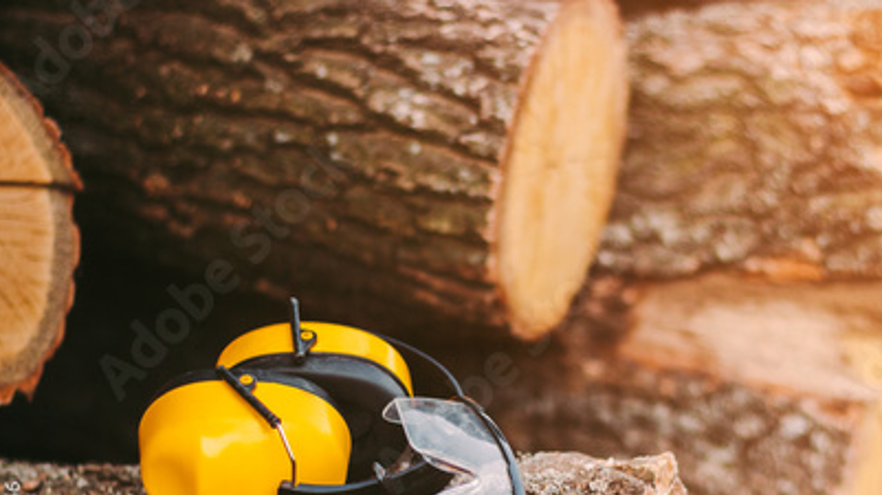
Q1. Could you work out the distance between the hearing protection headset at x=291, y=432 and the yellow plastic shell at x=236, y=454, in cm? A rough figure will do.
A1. 3 centimetres

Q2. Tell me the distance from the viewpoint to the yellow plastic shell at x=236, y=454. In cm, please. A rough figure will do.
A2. 58 centimetres

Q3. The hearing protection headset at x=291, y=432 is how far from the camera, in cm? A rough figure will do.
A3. 58 centimetres

